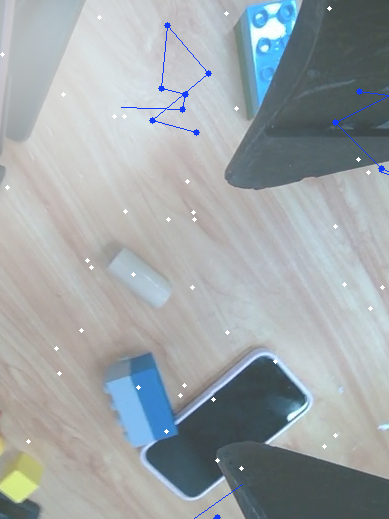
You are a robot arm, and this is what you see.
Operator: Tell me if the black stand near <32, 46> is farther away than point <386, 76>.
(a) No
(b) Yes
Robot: (b)
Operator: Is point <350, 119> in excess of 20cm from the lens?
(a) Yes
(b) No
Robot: (b)
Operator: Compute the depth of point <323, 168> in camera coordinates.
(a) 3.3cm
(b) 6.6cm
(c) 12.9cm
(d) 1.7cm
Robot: (c)
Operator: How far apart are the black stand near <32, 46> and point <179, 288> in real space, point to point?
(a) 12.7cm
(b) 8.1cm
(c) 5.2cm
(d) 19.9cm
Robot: (d)
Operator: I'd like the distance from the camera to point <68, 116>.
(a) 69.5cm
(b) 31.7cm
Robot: (b)
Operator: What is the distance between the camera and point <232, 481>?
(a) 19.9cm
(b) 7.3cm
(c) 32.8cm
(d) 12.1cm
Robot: (d)
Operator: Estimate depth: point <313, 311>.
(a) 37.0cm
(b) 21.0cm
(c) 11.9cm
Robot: (a)
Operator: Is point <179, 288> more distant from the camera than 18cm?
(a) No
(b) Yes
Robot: (b)
